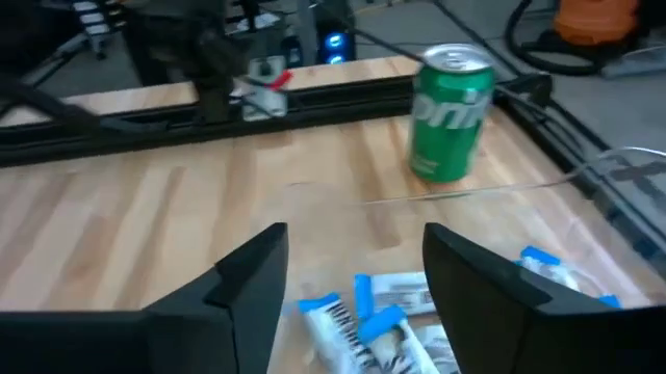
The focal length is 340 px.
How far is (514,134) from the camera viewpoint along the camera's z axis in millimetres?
395

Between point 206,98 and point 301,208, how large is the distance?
0.603 ft

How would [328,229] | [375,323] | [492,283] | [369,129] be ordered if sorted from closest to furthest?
1. [492,283]
2. [375,323]
3. [328,229]
4. [369,129]

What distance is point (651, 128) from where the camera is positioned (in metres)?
1.650

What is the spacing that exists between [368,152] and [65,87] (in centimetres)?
310.6

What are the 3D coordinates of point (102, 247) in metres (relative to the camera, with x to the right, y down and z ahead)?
(-0.216, 0.059, 0.317)

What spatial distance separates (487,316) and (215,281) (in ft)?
0.190

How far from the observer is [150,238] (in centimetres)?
32.1

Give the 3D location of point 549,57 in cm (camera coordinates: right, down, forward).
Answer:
(149.2, -87.4, 228.8)

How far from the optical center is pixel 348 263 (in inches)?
11.17

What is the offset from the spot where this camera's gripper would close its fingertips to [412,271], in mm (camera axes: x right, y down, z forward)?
(55, 51, 163)

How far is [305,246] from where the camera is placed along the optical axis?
30.1cm

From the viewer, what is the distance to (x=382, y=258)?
284mm

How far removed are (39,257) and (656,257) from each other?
0.530 metres

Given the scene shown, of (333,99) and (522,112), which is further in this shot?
(333,99)

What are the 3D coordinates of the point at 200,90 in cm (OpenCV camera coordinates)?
(-15.3, -11.1, 39.4)

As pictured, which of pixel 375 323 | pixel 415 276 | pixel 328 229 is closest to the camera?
pixel 375 323

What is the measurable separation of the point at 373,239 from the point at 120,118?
14.59 inches

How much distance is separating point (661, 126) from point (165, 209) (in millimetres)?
2250

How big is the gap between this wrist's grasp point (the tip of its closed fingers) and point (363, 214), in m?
0.214

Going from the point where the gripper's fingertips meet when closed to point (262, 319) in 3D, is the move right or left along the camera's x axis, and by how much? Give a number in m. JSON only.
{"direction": "left", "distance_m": 0.026}

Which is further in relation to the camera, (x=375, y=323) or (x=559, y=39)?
(x=559, y=39)

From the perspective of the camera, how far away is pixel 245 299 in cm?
6.5

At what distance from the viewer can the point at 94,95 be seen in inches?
22.04

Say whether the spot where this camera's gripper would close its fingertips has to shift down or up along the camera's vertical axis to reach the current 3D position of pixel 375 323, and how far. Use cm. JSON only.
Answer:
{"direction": "down", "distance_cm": 7.3}

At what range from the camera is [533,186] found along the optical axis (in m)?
0.331

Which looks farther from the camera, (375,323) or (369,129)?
(369,129)
